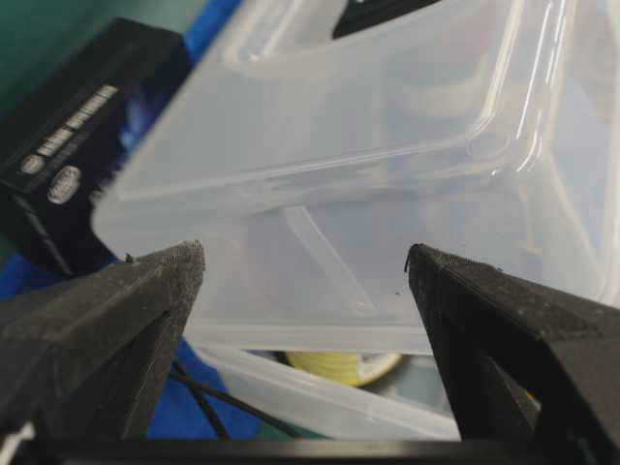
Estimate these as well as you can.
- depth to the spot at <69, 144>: 0.284 m
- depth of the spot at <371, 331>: 0.289 m
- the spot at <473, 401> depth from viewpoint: 0.126 m
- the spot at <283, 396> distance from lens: 0.278 m
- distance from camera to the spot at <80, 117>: 0.293 m
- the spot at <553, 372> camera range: 0.088 m
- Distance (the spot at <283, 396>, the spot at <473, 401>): 0.163 m
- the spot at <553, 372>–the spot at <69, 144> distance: 0.250 m
